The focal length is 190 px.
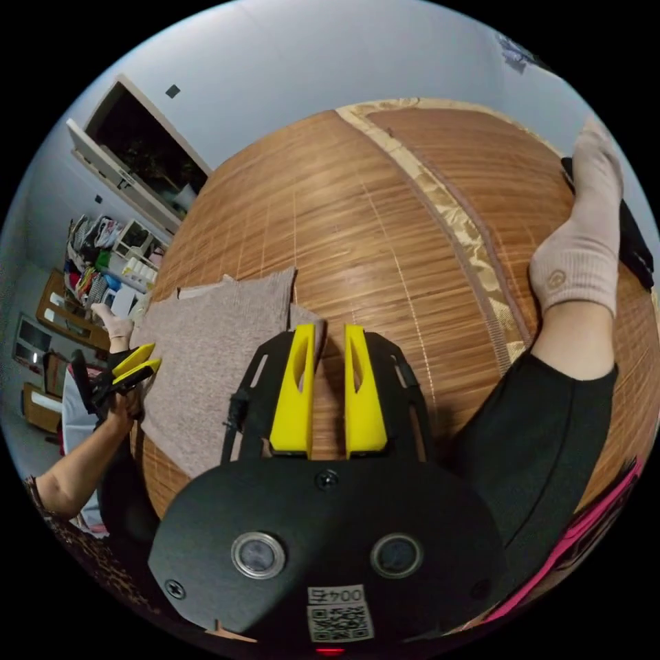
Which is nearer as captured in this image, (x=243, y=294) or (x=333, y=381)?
(x=333, y=381)

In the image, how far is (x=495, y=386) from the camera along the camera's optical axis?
16.0 centimetres

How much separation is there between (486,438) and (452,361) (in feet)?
0.304

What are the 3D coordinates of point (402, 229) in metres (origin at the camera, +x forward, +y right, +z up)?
(0.254, 0.105, 0.158)

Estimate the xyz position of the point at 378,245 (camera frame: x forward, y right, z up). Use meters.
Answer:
(0.258, 0.066, 0.128)

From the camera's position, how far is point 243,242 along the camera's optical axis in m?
0.382

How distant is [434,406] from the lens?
0.586 ft

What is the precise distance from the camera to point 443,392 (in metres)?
0.180

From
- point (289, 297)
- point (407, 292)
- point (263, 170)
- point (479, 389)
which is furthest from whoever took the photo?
point (263, 170)

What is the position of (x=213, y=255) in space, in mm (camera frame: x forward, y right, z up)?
(417, -310, 203)

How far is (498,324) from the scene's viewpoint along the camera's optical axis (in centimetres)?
17.5

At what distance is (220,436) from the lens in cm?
23.5

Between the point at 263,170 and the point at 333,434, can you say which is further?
the point at 263,170

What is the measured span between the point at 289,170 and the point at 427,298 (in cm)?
57.1

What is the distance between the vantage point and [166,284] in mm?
485

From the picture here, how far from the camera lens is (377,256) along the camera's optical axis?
0.831ft

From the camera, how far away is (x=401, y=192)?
0.278m

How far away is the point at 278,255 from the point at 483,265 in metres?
0.330

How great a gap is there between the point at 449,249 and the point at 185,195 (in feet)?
12.826

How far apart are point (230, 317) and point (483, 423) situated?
38.4 cm

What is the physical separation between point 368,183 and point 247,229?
0.292 meters

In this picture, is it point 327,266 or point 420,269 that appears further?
point 327,266

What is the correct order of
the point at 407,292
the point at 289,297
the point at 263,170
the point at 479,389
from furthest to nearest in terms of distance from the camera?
the point at 263,170, the point at 289,297, the point at 407,292, the point at 479,389
